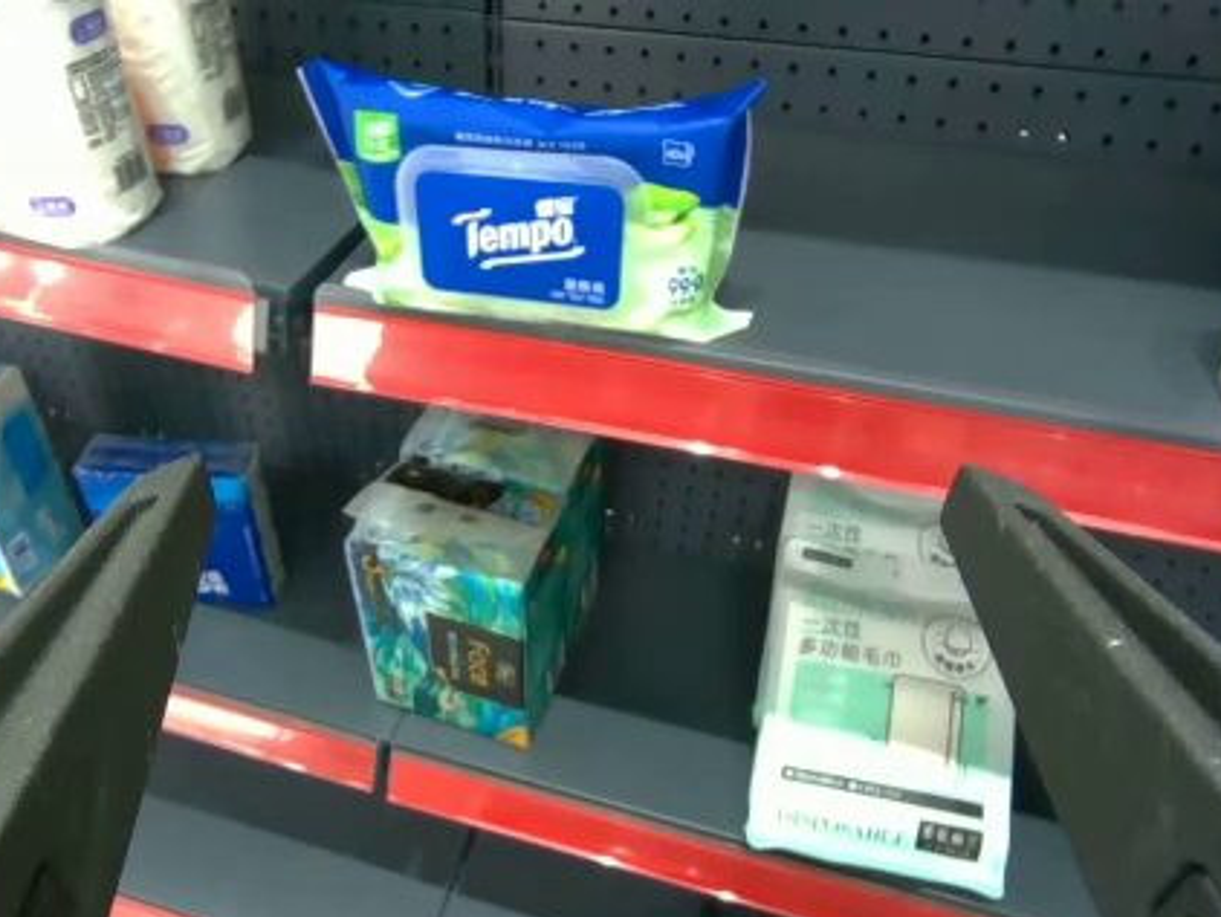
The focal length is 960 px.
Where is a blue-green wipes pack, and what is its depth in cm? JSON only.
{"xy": [530, 201], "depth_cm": 40.7}
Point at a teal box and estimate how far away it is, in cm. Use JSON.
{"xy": [470, 565], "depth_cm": 61.9}
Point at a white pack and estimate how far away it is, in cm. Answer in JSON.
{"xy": [883, 681], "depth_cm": 68.4}
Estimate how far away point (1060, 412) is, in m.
0.40
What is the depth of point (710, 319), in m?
0.45
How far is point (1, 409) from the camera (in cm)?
76.0
